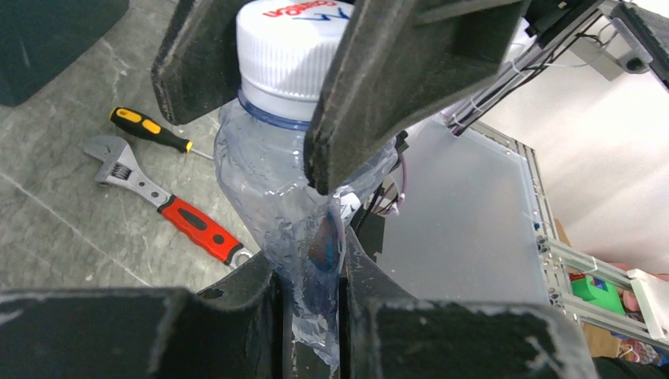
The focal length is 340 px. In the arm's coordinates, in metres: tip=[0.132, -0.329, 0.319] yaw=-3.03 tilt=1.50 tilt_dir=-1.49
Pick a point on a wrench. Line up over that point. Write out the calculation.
Wrench: at (107, 148)
Spot straight below the gripper: (319, 231)
Gap right in the image ≈ -0.178 m
Gap up in the image ≈ 0.207 m
Image right, in the arm's axes = (cos(yaw), sin(yaw)) = (cos(-3.03), sin(-3.03)) = (-0.994, -0.111)
Image up, in the arm's axes = (-sin(yaw), cos(yaw)) = (0.111, -0.994)
Move = gap right × image right + gap up × image up = -0.178 × (-0.994, -0.111) + 0.207 × (0.111, -0.994) = (0.200, -0.186) m
New position = tip + move = (0.132, -0.329) + (0.200, -0.186) = (0.332, -0.515) m
Distance to move = √(0.200² + (-0.186)²) = 0.273 m
Lined up before moving (within 0.02 m)? 0.273 ≥ 0.02, so no
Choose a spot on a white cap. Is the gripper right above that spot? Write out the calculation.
White cap: at (289, 29)
Spot straight below the gripper: (319, 231)
Gap right in the image ≈ -0.042 m
Gap up in the image ≈ -0.008 m, ignoring height (the point only appears above the landing spot because of the viewpoint)
Image right, in the arm's axes = (cos(yaw), sin(yaw)) = (cos(-3.03), sin(-3.03)) = (-0.994, -0.111)
Image up, in the arm's axes = (-sin(yaw), cos(yaw)) = (0.111, -0.994)
Move = gap right × image right + gap up × image up = -0.042 × (-0.994, -0.111) + (-0.008) × (0.111, -0.994) = (0.041, 0.013) m
New position = tip + move = (0.132, -0.329) + (0.041, 0.013) = (0.173, -0.316) m
Distance to move = √(0.041² + 0.013²) = 0.043 m
Lined up (within 0.02 m)? 0.043 ≥ 0.02, so no
